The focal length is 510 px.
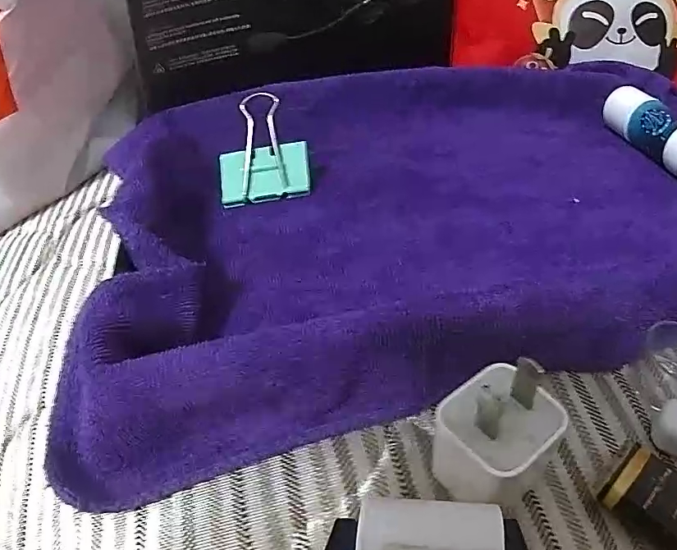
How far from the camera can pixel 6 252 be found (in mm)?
263

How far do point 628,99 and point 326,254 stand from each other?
0.23 meters

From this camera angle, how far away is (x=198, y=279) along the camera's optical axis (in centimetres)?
17.0

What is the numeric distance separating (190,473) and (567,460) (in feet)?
0.36

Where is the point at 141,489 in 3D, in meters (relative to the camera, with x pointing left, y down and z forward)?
(0.060, 0.058, 0.129)

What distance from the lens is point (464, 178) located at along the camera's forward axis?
24.3 cm

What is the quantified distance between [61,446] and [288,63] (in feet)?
0.89

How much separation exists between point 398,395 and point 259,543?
0.06 m

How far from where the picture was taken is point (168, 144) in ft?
0.81

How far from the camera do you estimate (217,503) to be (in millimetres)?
129

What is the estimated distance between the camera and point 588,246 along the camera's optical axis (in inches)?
7.75

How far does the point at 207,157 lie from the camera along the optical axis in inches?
10.48

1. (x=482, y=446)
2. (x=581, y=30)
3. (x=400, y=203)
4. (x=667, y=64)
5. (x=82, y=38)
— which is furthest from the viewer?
(x=667, y=64)

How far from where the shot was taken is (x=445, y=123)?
0.959 feet

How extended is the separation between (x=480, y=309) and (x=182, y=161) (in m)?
0.18

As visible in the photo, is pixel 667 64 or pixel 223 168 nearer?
pixel 223 168

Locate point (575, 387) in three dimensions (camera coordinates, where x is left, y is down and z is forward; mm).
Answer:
(-76, 34, 146)

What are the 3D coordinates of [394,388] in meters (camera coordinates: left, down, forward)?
(-0.015, 0.031, 0.136)

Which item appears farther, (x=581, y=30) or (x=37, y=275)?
(x=581, y=30)

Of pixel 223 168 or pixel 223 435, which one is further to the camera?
pixel 223 168

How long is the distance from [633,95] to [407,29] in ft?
0.50

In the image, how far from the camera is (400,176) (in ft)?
0.81

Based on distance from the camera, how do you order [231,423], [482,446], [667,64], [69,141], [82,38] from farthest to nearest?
[667,64]
[69,141]
[82,38]
[231,423]
[482,446]
